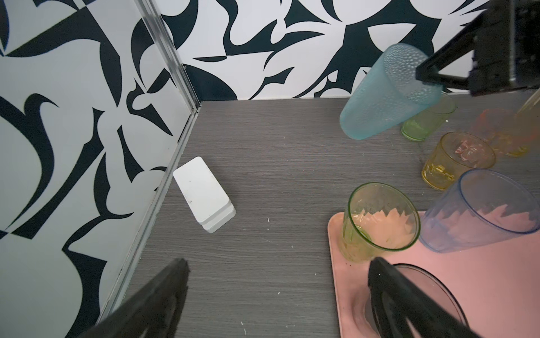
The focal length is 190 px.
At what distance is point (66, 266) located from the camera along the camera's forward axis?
0.311 meters

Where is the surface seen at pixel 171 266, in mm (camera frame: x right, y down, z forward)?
(-47, 44, 84)

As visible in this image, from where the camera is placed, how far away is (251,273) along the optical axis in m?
0.335

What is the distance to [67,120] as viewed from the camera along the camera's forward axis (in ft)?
1.016

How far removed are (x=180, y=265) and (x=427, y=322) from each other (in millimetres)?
98

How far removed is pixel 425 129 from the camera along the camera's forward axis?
0.439 metres

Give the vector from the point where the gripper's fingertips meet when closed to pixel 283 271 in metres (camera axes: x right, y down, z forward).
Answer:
(0.013, 0.131, 0.239)

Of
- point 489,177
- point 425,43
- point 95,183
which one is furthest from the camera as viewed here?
point 425,43

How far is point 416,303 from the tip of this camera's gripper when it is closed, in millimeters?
57

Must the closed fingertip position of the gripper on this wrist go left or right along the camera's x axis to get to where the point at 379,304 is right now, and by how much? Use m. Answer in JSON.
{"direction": "right", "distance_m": 0.047}

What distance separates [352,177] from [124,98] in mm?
533

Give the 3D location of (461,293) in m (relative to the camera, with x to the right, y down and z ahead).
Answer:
(0.289, 0.196, 0.297)

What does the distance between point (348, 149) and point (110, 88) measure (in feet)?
1.762

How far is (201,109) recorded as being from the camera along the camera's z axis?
0.605 meters

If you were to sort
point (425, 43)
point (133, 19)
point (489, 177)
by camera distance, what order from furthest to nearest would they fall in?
point (425, 43)
point (133, 19)
point (489, 177)

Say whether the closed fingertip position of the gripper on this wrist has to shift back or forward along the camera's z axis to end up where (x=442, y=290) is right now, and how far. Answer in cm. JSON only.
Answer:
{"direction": "forward", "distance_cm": 9.9}

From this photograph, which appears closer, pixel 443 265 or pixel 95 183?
pixel 443 265

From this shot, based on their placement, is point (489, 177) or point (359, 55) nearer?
point (489, 177)

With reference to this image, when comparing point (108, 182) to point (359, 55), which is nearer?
point (108, 182)

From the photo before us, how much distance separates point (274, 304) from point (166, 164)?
0.451 m

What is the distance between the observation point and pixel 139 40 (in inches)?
17.81

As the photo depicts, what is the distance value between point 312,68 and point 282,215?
0.420 meters

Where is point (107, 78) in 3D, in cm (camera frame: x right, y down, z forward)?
(-34.0, -15.5, 37.7)

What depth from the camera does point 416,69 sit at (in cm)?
23.8

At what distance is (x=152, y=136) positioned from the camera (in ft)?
1.618

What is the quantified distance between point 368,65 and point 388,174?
1.051ft

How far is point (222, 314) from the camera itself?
30.5cm
